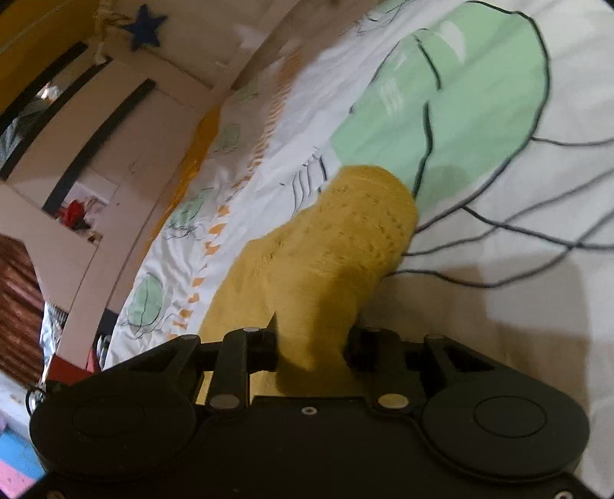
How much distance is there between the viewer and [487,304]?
0.090 metres

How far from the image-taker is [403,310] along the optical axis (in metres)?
0.124

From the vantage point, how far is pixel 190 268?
21.52 inches

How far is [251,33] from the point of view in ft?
2.555

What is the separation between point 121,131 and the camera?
82.3cm

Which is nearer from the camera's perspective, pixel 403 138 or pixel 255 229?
pixel 403 138

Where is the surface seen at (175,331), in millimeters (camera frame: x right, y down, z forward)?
(-230, 135, 432)

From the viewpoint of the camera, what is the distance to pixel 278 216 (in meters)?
0.300

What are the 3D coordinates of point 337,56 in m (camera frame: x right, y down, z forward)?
(0.052, -0.379, 0.462)

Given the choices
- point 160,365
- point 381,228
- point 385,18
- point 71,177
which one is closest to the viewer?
point 160,365

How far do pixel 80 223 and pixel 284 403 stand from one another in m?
1.053

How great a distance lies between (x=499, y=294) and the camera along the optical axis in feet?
0.285

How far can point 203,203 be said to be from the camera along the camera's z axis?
623 millimetres

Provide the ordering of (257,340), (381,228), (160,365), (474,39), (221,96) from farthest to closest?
1. (221,96)
2. (474,39)
3. (381,228)
4. (257,340)
5. (160,365)

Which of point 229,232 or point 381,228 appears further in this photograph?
point 229,232

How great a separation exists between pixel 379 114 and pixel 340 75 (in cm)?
23.2

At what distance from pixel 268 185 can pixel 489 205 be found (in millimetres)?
311

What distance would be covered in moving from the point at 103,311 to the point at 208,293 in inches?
23.41

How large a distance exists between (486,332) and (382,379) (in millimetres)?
49

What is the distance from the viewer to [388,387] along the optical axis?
63mm

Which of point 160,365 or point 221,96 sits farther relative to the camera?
point 221,96

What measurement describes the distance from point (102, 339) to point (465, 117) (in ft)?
3.292

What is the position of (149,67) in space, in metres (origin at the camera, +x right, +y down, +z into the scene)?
(-0.694, -0.789, 0.893)
